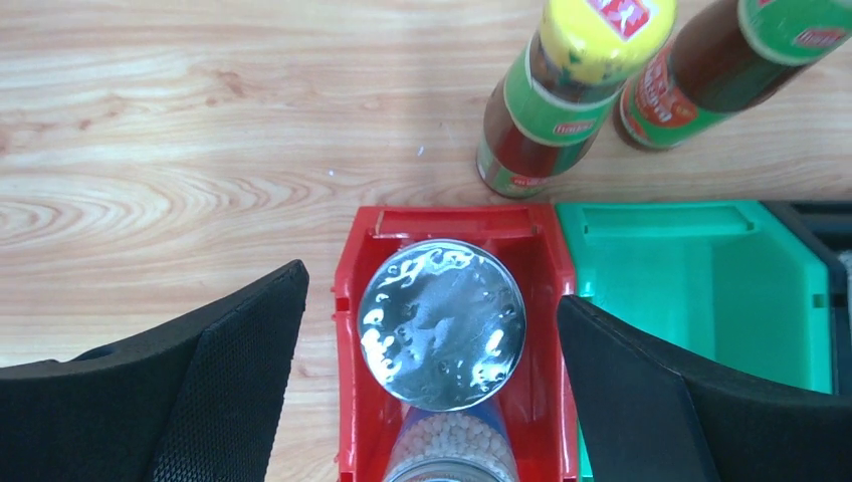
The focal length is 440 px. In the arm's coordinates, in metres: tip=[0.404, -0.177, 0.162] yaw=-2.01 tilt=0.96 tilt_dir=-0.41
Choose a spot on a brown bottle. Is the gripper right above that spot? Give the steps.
Brown bottle: at (750, 42)
Going straight down, the gripper lands at: (431, 299)
Offset right in the image ≈ 0.122 m
Offset up in the image ≈ 0.102 m
Image right, in the arm's axes = (cos(yaw), sin(yaw)) = (cos(-2.01), sin(-2.01)) = (-0.425, -0.905)
Image up, in the arm's axes = (-sin(yaw), cos(yaw)) = (0.905, -0.425)
Move = offset right × image right + offset up × image up = 0.122 × (-0.425, -0.905) + 0.102 × (0.905, -0.425) = (0.040, -0.154) m
Target = tip + move = (0.404, -0.177) + (0.040, -0.154) = (0.444, -0.331) m
Distance to move = √(0.040² + (-0.154)²) = 0.159 m
Lined up (within 0.02 m)? 0.159 ≥ 0.02, so no
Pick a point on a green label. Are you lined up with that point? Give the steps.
Green label: at (558, 123)
Going straight down, the gripper lands at: (431, 299)
Offset right in the image ≈ 0.043 m
Offset up in the image ≈ 0.063 m
Image right, in the arm's axes = (cos(yaw), sin(yaw)) = (cos(-2.01), sin(-2.01)) = (-0.425, -0.905)
Image up, in the arm's axes = (-sin(yaw), cos(yaw)) = (0.905, -0.425)
Move = offset right × image right + offset up × image up = 0.043 × (-0.425, -0.905) + 0.063 × (0.905, -0.425) = (0.039, -0.066) m
Target = tip + move = (0.404, -0.177) + (0.039, -0.066) = (0.443, -0.243) m
Distance to move = √(0.039² + (-0.066)²) = 0.077 m
Lined up (within 0.02 m)? 0.077 ≥ 0.02, so no
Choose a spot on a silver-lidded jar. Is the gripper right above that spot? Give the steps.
Silver-lidded jar: at (442, 313)
Going straight down, the gripper lands at: (431, 299)
Offset right in the image ≈ 0.004 m
Offset up in the image ≈ -0.004 m
Image right, in the arm's axes = (cos(yaw), sin(yaw)) = (cos(-2.01), sin(-2.01)) = (-0.425, -0.905)
Image up, in the arm's axes = (-sin(yaw), cos(yaw)) = (0.905, -0.425)
Move = offset right × image right + offset up × image up = 0.004 × (-0.425, -0.905) + (-0.004) × (0.905, -0.425) = (-0.005, -0.002) m
Target = tip + move = (0.404, -0.177) + (-0.005, -0.002) = (0.399, -0.179) m
Distance to move = √((-0.005)² + (-0.002)²) = 0.005 m
Lined up (within 0.02 m)? 0.005 < 0.02, so yes
